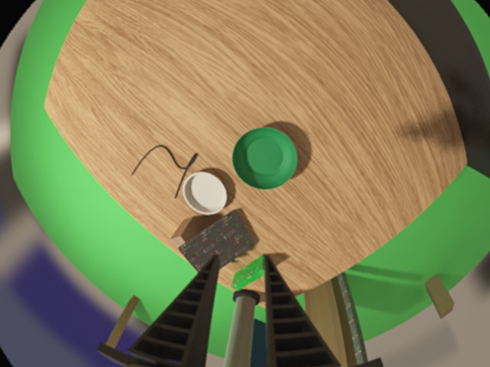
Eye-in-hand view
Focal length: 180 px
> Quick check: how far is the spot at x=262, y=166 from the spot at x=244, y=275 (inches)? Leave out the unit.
11.0
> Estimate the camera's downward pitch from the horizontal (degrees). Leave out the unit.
66
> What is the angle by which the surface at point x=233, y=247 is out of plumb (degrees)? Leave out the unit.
53
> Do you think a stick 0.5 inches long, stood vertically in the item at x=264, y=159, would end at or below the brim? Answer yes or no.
Yes.
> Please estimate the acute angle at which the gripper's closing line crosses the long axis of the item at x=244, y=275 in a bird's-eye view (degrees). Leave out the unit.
49
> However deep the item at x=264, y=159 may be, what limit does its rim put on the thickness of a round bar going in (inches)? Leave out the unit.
4.3
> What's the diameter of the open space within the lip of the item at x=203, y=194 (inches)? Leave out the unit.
3.5
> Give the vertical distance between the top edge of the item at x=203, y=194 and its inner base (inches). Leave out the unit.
0.5
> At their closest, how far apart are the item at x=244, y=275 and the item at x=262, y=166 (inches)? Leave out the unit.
7.4
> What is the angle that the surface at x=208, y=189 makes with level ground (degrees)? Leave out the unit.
0
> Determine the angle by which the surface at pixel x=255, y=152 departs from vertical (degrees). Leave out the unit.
90
